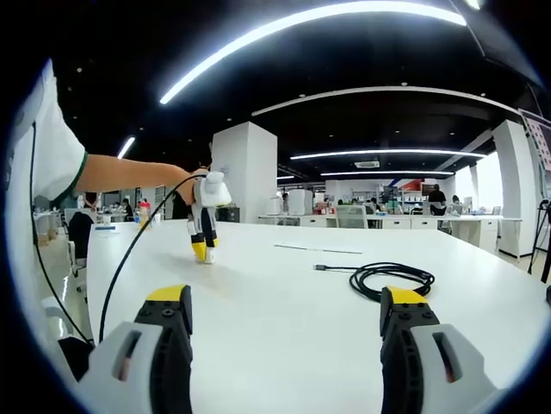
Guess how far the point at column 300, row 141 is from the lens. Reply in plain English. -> Roughly 457 centimeters from the viewpoint.
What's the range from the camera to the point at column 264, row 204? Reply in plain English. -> About 363 centimeters.
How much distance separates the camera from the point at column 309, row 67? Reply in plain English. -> 195 centimeters or so.
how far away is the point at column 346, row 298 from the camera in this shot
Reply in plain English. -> About 24 centimeters from the camera.
